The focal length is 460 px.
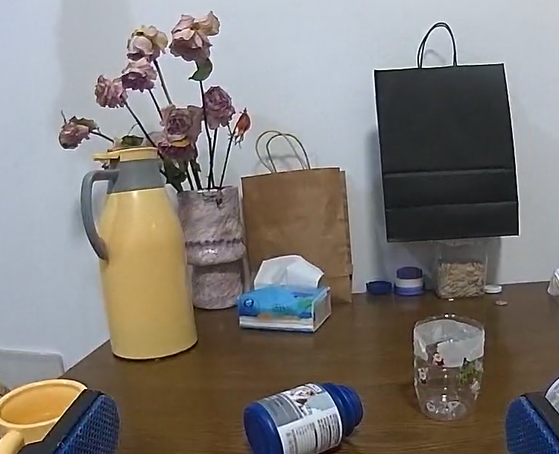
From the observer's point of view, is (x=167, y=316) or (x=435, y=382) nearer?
(x=435, y=382)

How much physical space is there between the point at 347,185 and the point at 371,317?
29.5cm

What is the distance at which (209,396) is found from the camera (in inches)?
20.42

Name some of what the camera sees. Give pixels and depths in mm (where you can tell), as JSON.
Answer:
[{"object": "clear plastic cup", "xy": [448, 367]}, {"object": "yellow thermos", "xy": [145, 256], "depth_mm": 634}, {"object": "blue bottle", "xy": [303, 424], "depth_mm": 349}, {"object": "yellow mug", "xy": [31, 417]}]

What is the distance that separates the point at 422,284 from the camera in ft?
2.954

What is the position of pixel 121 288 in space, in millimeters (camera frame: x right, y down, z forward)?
(-228, 85, 631)

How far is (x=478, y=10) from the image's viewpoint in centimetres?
85.6

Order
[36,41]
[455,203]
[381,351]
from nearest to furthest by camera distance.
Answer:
[381,351]
[455,203]
[36,41]

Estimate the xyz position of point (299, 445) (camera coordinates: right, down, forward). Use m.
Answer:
(0.014, 0.177, 0.343)

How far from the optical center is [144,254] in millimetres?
633

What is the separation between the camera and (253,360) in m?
0.629

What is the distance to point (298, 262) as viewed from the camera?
79.0 cm

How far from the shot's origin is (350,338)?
682 millimetres

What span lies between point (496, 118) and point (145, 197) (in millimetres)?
620

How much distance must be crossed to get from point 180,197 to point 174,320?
301mm

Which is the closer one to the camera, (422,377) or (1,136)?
(422,377)

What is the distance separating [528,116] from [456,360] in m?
0.707

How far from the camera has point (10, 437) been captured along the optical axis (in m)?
0.293
